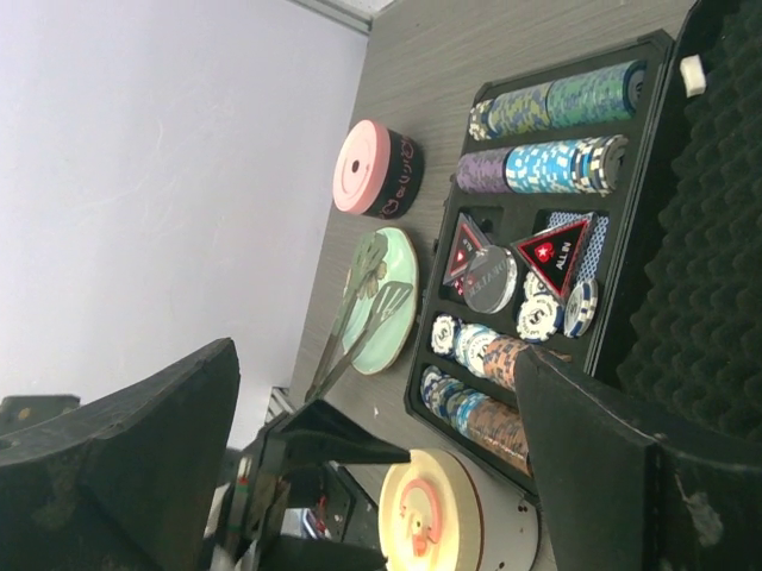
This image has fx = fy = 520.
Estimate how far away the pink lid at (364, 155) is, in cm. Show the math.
True size ≈ 11.9 cm
Opposite edges: (348, 212), (375, 122)
Apparent size = √((375 − 348)² + (212 − 122)²) = 94 px
Distance = focal length × true size / apparent size = 520 × 11.9 / 94 = 65.8 cm
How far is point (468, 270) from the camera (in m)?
0.458
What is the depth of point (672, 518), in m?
0.068
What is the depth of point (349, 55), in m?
0.979
